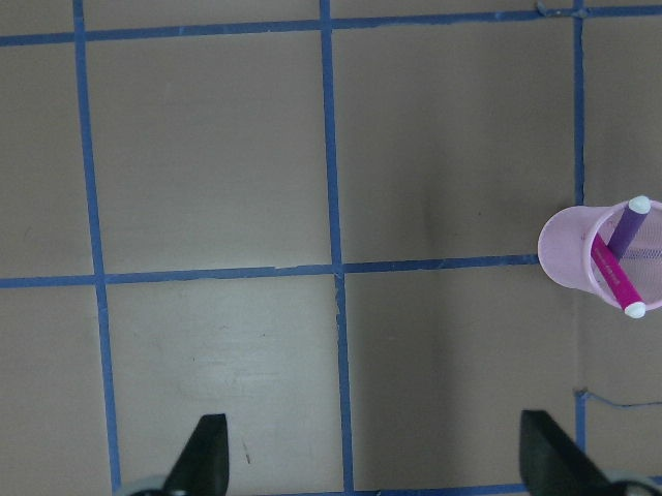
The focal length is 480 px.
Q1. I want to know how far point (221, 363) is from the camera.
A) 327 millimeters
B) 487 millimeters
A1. B

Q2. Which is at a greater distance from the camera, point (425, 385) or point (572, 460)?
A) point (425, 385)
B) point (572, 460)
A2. A

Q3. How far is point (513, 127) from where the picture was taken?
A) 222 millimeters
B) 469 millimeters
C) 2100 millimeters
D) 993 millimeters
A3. B

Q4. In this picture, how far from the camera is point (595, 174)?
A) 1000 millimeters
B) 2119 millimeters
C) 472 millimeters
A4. C

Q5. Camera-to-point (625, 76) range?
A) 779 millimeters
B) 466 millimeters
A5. B

